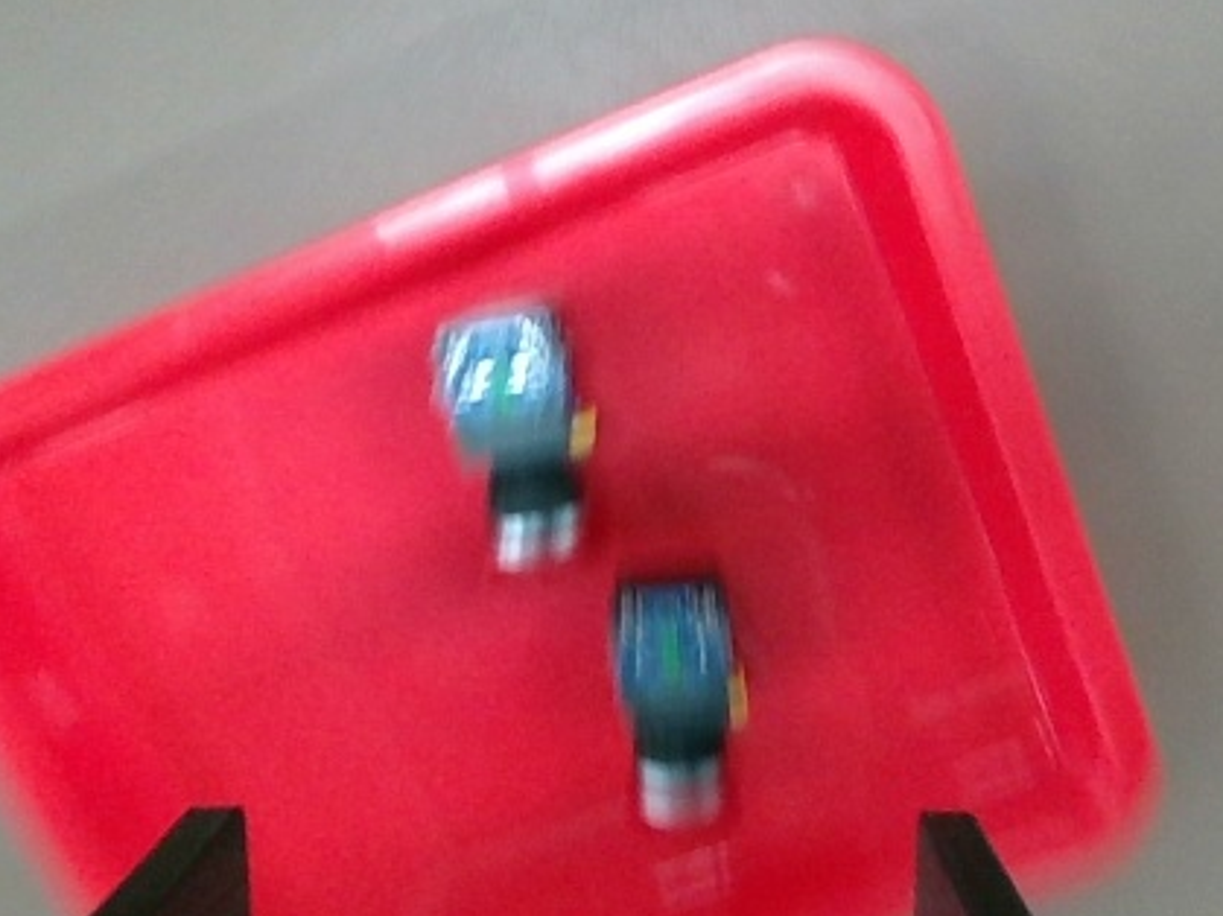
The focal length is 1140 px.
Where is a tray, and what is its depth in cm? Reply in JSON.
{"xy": [941, 281], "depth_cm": 31.4}
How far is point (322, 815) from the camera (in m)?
0.382
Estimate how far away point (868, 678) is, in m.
0.368
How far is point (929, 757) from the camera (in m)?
0.374
